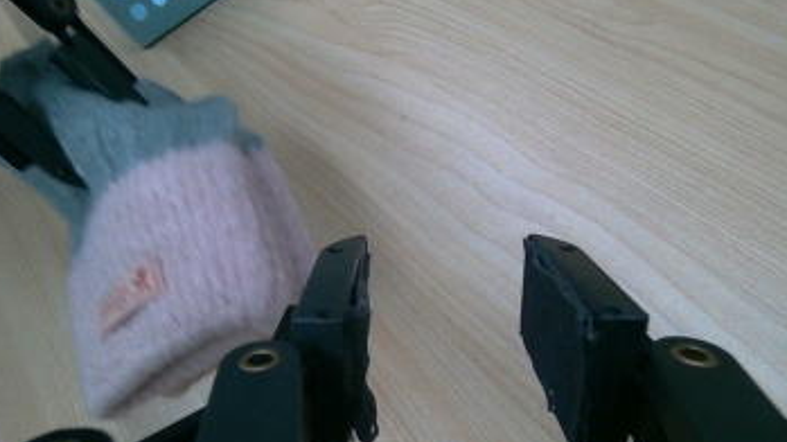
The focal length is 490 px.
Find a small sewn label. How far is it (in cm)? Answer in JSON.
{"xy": [140, 285], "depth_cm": 13.5}
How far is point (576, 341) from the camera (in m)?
0.075
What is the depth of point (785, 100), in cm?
20.8
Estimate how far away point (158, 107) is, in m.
0.162
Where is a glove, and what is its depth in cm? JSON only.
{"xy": [195, 253], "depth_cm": 13.8}
